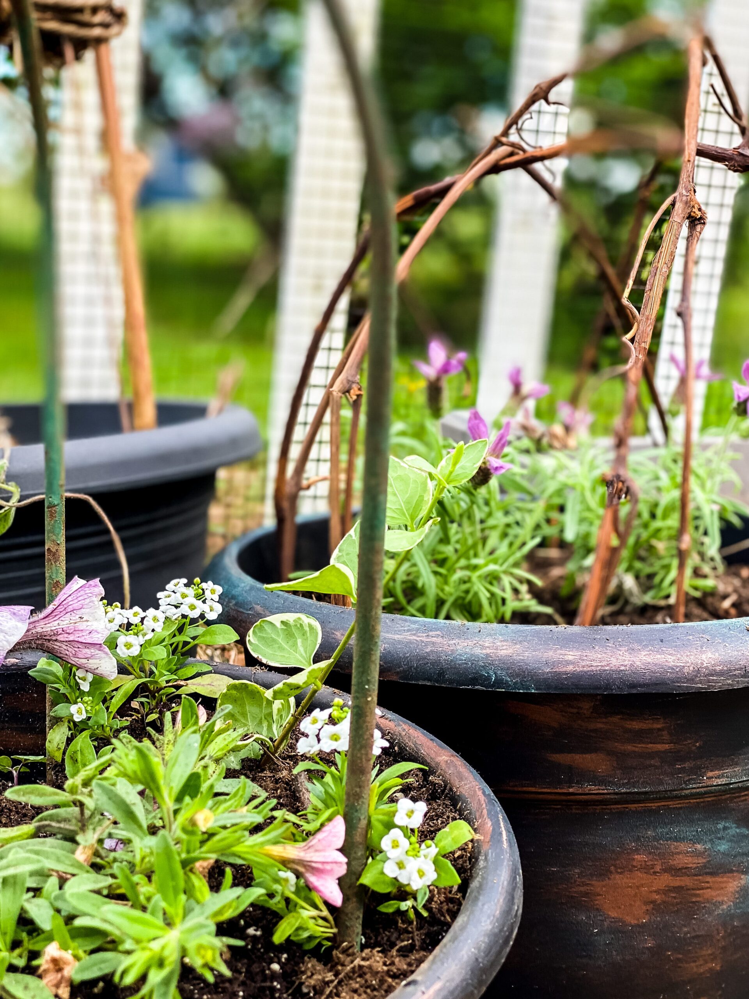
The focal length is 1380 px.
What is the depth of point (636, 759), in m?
0.746
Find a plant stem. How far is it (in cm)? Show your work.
Position in the image: (314, 690)
Edge pixels: (274, 752), (355, 618)
Apparent size = √((355 − 274)² + (752 − 618)²) = 157 px
Actual size ≈ 7.7 cm
Distance from the camera = focal length × actual size / apparent size = 1380 × 7.7 / 157 = 67.7 cm
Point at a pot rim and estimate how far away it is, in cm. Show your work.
Position in the image: (143, 450)
Edge pixels: (7, 473), (259, 432)
Apparent size = √((259 − 7)² + (473 − 432)²) = 255 px
Actual size ≈ 19.0 cm
Distance from the camera = focal length × actual size / apparent size = 1380 × 19.0 / 255 = 102.8 cm
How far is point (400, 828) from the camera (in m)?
0.627
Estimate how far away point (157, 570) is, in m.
1.084
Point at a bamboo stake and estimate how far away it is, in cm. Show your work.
Position in the image: (128, 252)
Edge pixels: (104, 42), (146, 429)
Apparent size = √((146 − 104)² + (429 − 42)²) = 389 px
Actual size ≈ 32.8 cm
Distance from the camera = focal length × actual size / apparent size = 1380 × 32.8 / 389 = 116.4 cm
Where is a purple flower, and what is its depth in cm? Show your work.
Position in the image: (65, 628)
Edge pixels: (0, 621), (108, 633)
Apparent size = √((108 − 0)² + (633 − 621)²) = 109 px
Actual size ≈ 5.3 cm
Distance from the camera = focal length × actual size / apparent size = 1380 × 5.3 / 109 = 67.1 cm
